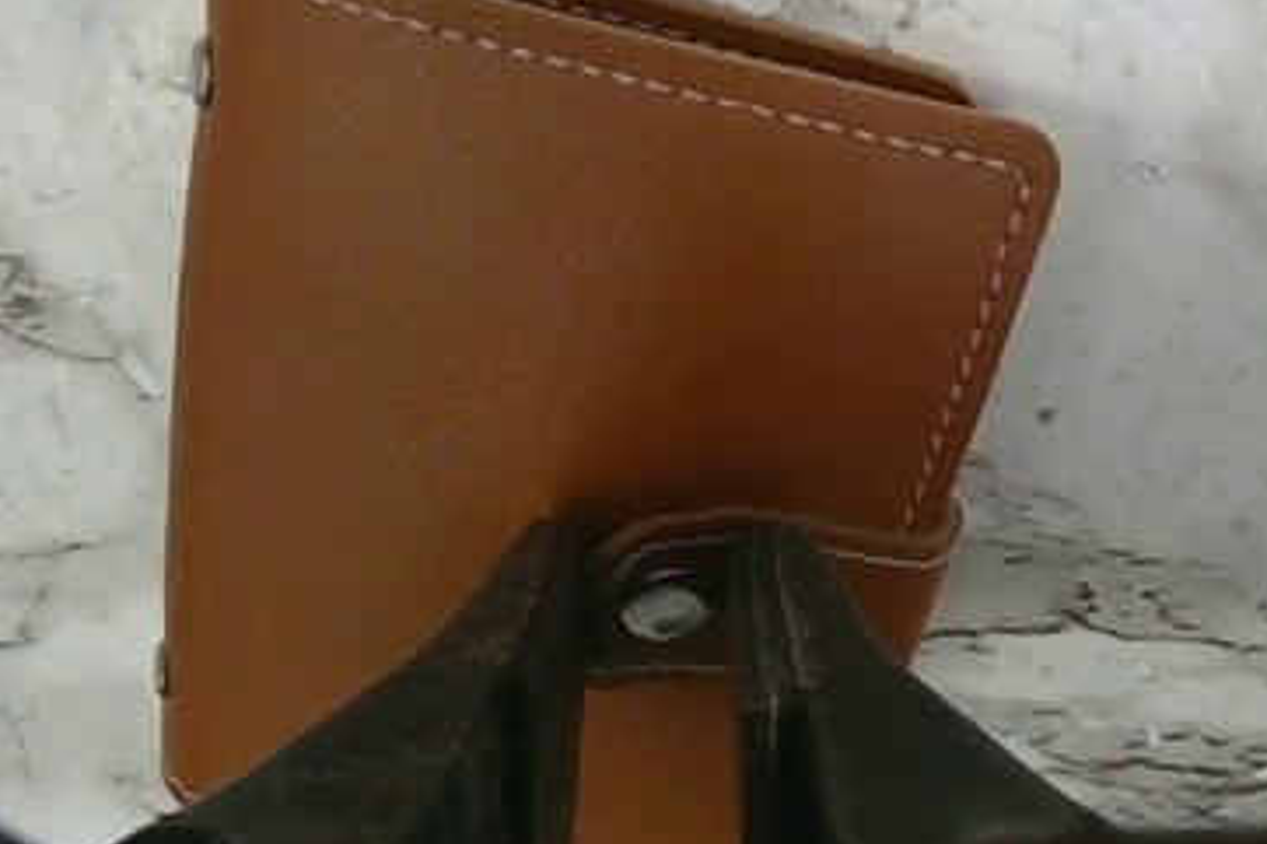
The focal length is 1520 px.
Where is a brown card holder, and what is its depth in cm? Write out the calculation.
Pixel: (617, 236)
Edge pixels: (179, 340), (977, 413)
Size in the image = √((977 - 179)² + (413 - 340)²) = 801 px
Actual size ≈ 7.7 cm
Depth = focal length × actual size / size in the image = 1520 × 7.7 / 801 = 14.6 cm
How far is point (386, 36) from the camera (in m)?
0.131
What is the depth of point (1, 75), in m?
0.157
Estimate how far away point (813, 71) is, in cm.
14.3
